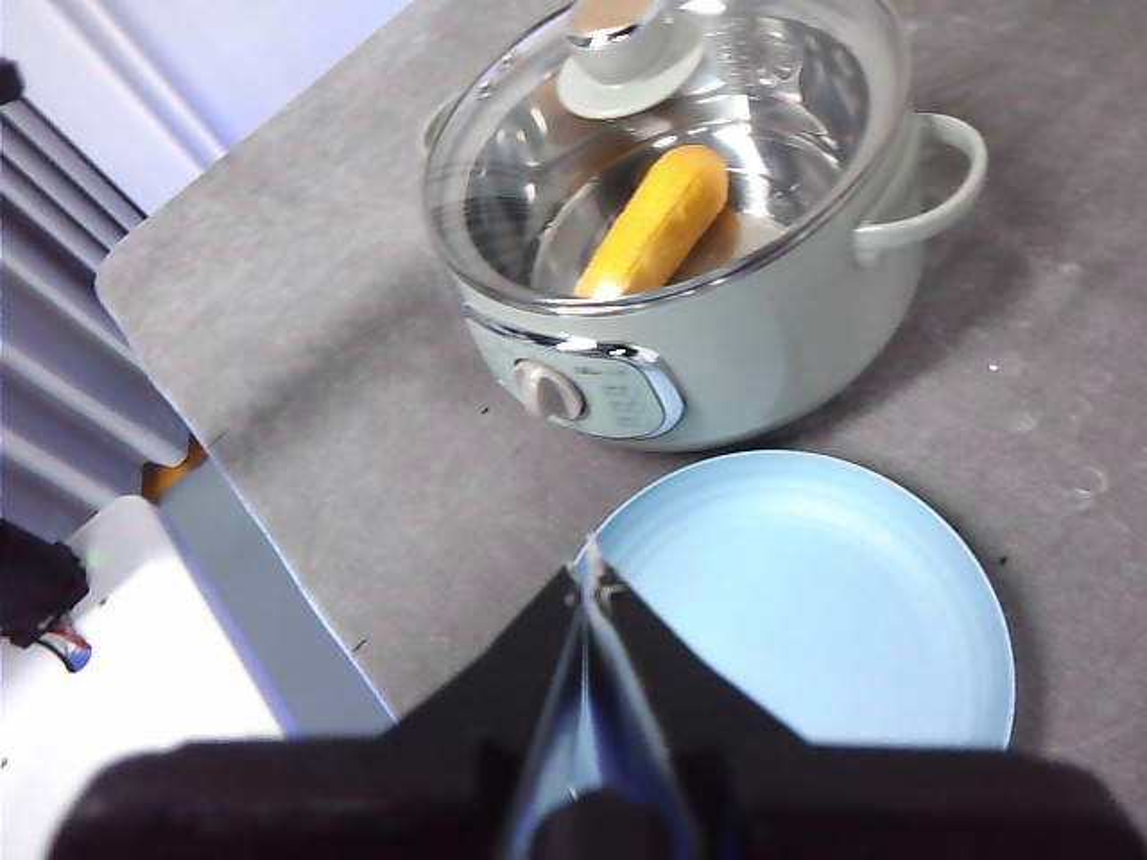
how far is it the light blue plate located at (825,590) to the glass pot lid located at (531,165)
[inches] The distance separating the light blue plate located at (825,590) and the glass pot lid located at (531,165) is roughly 11.1 in.
